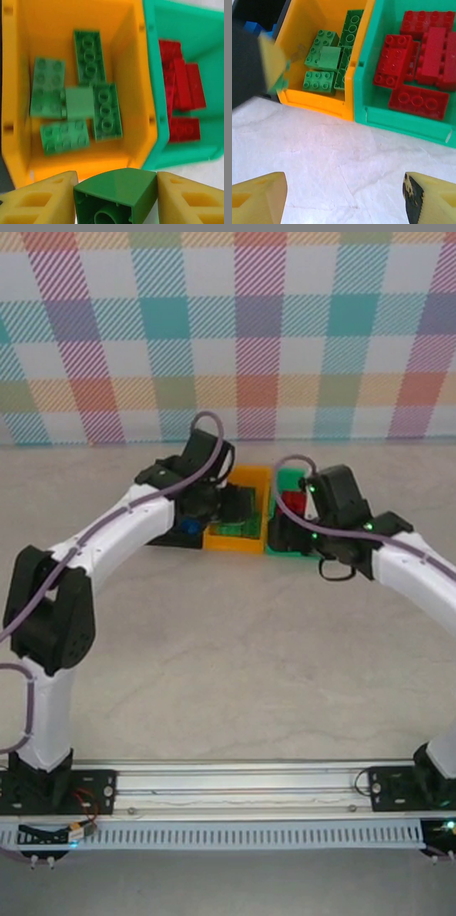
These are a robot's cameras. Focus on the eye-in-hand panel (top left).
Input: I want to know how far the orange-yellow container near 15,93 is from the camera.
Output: Maybe 0.131 meters.
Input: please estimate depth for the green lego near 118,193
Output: 0.074 meters from the camera.
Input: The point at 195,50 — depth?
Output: It's about 0.251 meters away.
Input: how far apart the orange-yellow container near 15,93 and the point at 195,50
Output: Around 0.232 meters, point to point.
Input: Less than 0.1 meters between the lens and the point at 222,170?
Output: No
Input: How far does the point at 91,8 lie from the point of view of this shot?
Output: Estimated at 0.177 meters.
